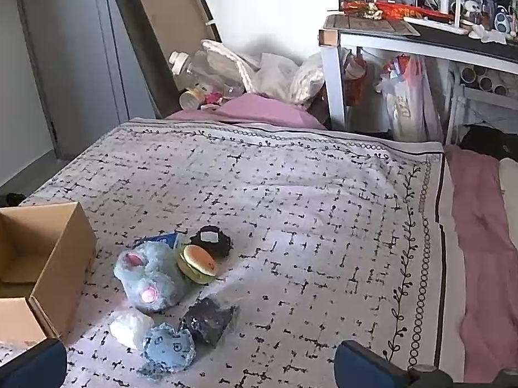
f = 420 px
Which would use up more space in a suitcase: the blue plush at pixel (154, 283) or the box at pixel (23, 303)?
the box

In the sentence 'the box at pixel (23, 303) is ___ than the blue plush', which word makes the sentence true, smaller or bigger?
bigger

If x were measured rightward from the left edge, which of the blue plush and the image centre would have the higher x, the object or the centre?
the centre

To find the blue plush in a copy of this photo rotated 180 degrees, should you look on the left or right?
right

